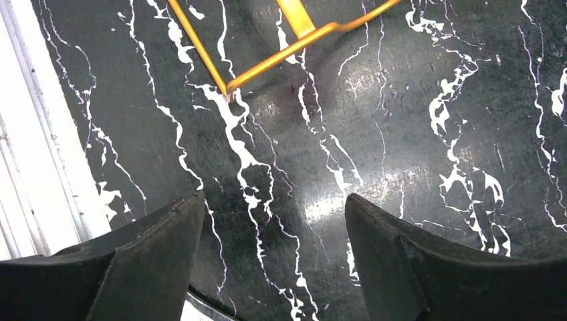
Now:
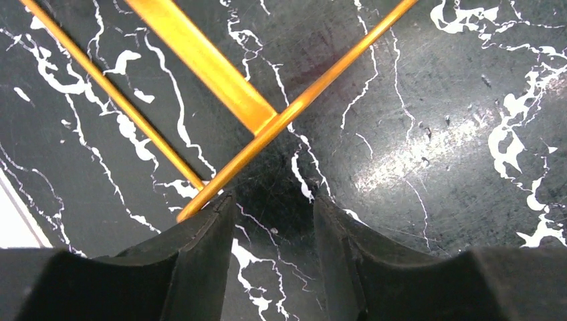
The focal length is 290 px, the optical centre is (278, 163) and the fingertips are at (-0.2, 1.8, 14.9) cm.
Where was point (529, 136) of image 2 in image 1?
[453, 109]
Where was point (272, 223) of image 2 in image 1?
[275, 134]
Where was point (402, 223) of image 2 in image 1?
[368, 153]
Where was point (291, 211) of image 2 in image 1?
[291, 128]
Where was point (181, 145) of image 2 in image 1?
[216, 58]
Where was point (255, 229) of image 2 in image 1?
[260, 136]
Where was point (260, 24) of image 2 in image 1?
out of view
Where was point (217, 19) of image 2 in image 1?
out of view
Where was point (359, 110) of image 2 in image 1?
[351, 65]
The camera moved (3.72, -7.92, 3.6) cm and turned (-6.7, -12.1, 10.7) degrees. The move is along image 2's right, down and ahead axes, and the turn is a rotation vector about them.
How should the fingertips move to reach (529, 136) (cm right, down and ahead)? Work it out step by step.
Same point in image 1: (453, 109)
Lens distortion: small
Corrected for the turn = (453, 109) rotated by (6.7, 12.1, -10.7) degrees = (539, 15)
Parallax in y = 15 − 136 = -121 px
Pixels from centre = 15 − 163 = -148 px
Depth = (focal length × move down − pixels from centre × move ahead) ÷ parallax = (290 × (-7.92) − (-148) × 3.6) ÷ (-121) = (-2296.8 − (-532.8)) ÷ (-121) = -1764 ÷ (-121) = 14.6 cm
Right of the camera ≈ 12.9 cm
Down from the camera ≈ -1.4 cm
From the fingertips = (right, down, depth) − fingertips = (12.9, -1.4, 14.6) − (-0.2, 1.8, 14.9) = (13.1, -3.2, -0.3) cm
Is that point where the fingertips would close? no
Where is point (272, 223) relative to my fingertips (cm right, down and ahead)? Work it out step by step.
Same point in image 1: (275, 134)
Lens distortion: small
Corrected for the turn = (275, 134) rotated by (6.7, 12.1, -10.7) degrees = (328, 94)
Parallax in y = 94 − 223 = -129 px
Pixels from centre = 94 − 163 = -69 px
Depth = (focal length × move down − pixels from centre × move ahead) ÷ parallax = (290 × (-7.92) − (-69) × 3.6) ÷ (-129) = (-2296.8 − (-248.4)) ÷ (-129) = -2048.4 ÷ (-129) = 15.9 cm
Right of the camera = (x − centre x) × depth ÷ focal length = (272 − 278) × 15.9 ÷ 290 = -0.3 cm
Down from the camera = (y − centre y) × depth ÷ focal length = (223 − 163) × 15.9 ÷ 290 = 3.3 cm
From the fingertips = (right, down, depth) − fingertips = (-0.3, 3.3, 15.9) − (-0.2, 1.8, 14.9) = (-0.1, 1.5, 1.0) cm
Is that point where the fingertips would close? maybe
